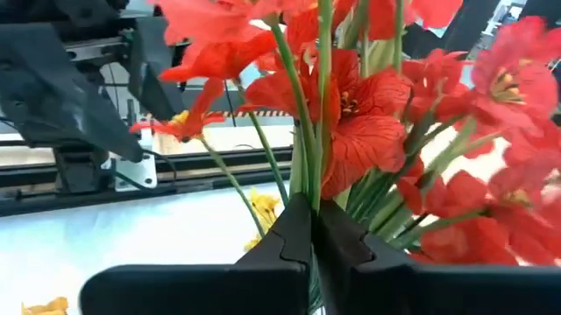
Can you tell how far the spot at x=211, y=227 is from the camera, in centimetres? 37.5 cm
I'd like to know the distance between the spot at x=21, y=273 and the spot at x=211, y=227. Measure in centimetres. 19.3 cm
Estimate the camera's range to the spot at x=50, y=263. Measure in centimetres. 29.3 cm
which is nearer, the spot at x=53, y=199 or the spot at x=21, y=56 the spot at x=21, y=56
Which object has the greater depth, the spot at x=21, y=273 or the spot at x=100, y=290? the spot at x=21, y=273
